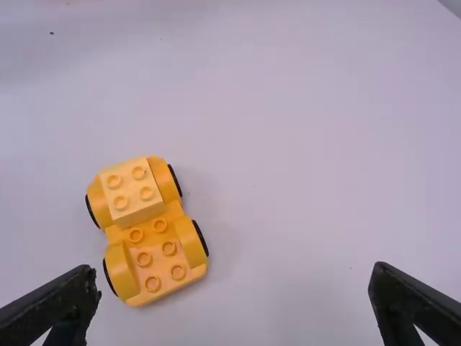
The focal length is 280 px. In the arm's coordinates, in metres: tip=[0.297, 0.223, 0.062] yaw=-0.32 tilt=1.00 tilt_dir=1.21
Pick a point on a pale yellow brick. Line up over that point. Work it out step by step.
Pale yellow brick: at (132, 191)
Spot straight below the gripper: (224, 311)
Gap right in the picture: about -0.059 m
Gap up in the picture: about 0.063 m
Picture right, in the arm's axes = (cos(yaw), sin(yaw)) = (cos(-0.32), sin(-0.32)) = (0.949, -0.315)
Picture up, in the arm's axes = (-sin(yaw), cos(yaw)) = (0.315, 0.949)
Move = gap right * picture right + gap up * picture up = -0.059 * (0.949, -0.315) + 0.063 * (0.315, 0.949) = (-0.036, 0.078) m
Target = tip + move = (0.297, 0.223) + (-0.036, 0.078) = (0.261, 0.301) m
Distance to move = sqrt((-0.036)^2 + 0.078^2) = 0.086 m
Lined up before the move (within 0.02 m)? 0.086 >= 0.02, so no
